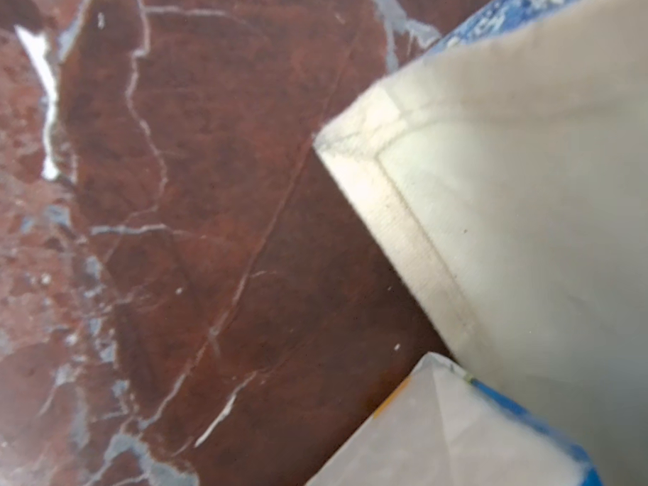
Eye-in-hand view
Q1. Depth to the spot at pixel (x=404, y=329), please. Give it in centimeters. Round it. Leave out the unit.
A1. 13

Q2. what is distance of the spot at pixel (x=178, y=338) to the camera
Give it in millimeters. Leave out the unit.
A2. 115

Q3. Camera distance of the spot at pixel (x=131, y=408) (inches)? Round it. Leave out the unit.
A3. 4

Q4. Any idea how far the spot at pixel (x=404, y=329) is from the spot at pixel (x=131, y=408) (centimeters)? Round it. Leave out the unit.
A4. 7

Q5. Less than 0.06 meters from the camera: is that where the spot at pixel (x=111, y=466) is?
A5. No

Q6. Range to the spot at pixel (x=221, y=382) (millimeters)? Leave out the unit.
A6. 118

